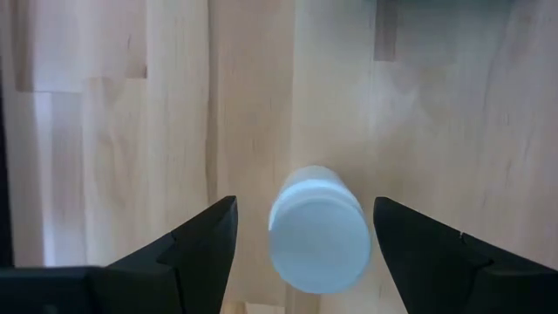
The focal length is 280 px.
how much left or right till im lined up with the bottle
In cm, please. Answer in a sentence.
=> My estimate is 0.3 centimeters right.
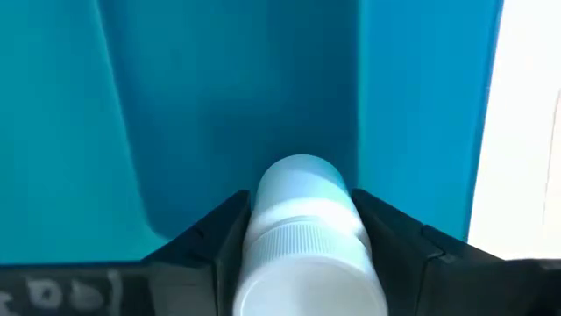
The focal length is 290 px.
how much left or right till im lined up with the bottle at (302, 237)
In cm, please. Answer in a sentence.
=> My estimate is 0.5 centimeters left.
